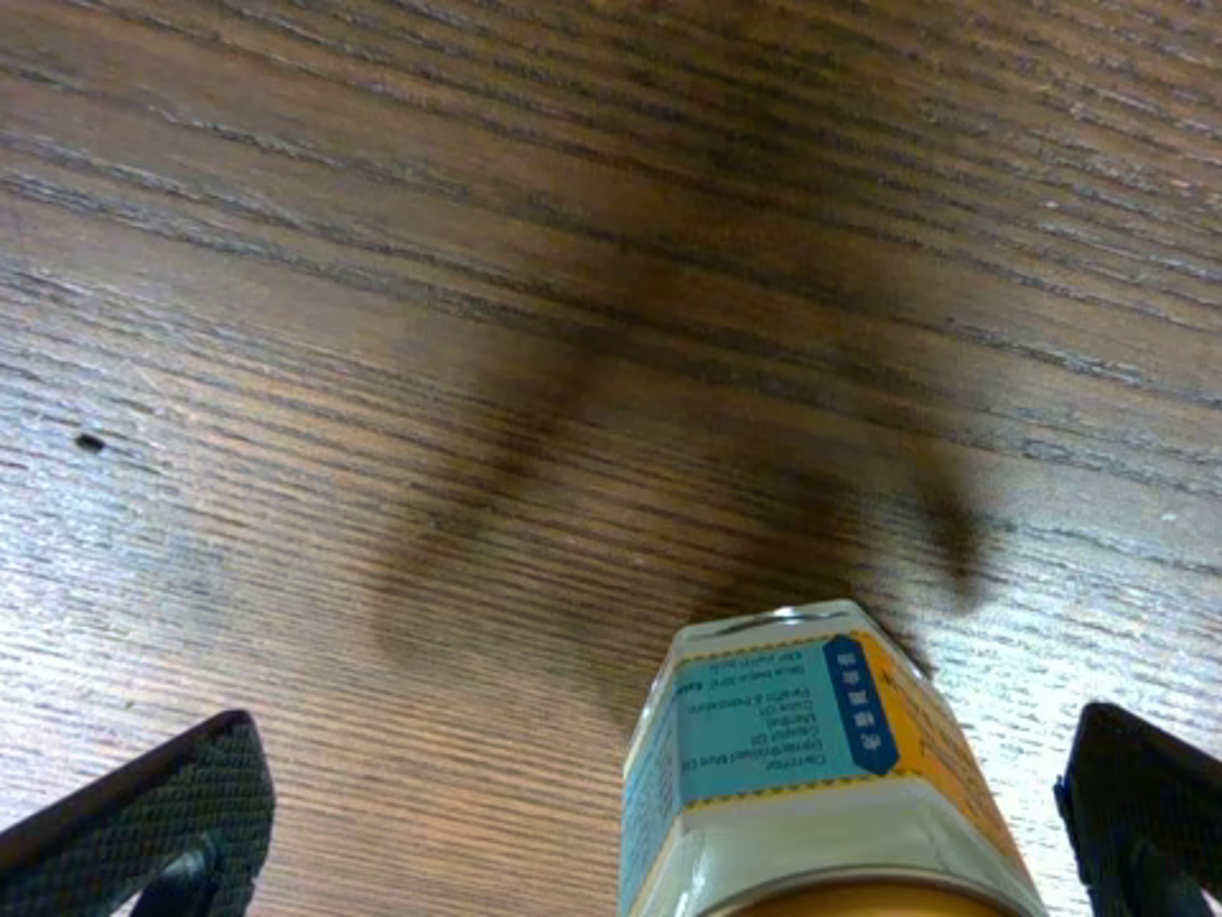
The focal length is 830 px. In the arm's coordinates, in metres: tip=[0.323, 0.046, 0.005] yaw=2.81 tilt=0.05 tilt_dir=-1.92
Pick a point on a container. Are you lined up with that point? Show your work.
Container: at (805, 793)
Going straight down, the gripper lands at: (667, 752)
Gap right in the image: about 0.013 m
Gap up in the image: about 0.011 m (as if seen from straight overhead; perspective puts the point's pixel below the landing spot)
Image right, in the arm's axes = (cos(yaw), sin(yaw)) = (cos(2.81), sin(2.81)) = (-0.946, 0.326)
Image up, in the arm's axes = (-sin(yaw), cos(yaw)) = (-0.326, -0.946)
Move = gap right * image right + gap up * image up = 0.013 * (-0.946, 0.326) + 0.011 * (-0.326, -0.946) = (-0.016, -0.006) m
New position = tip + move = (0.323, 0.046) + (-0.016, -0.006) = (0.307, 0.040) m
Length of the move = sqrt((-0.016)^2 + (-0.006)^2) = 0.017 m
Lined up (within 0.02 m)? 0.017 < 0.02, so yes
